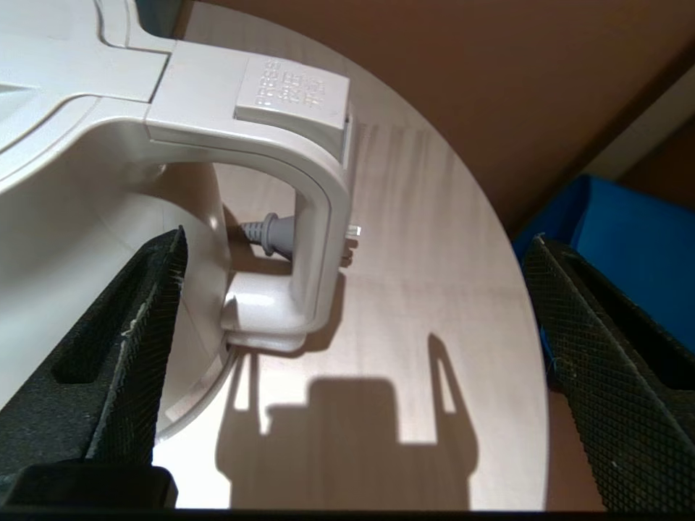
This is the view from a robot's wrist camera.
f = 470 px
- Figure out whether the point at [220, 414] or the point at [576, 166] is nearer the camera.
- It's the point at [220, 414].
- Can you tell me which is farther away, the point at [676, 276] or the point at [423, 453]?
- The point at [676, 276] lies farther out.
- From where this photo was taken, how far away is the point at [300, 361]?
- 0.236 metres, roughly.
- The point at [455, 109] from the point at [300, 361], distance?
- Somewhere around 0.374 metres.
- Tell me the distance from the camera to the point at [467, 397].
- 0.243 metres or so.
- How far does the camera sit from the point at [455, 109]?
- The point at [455, 109] sits about 0.510 metres away.
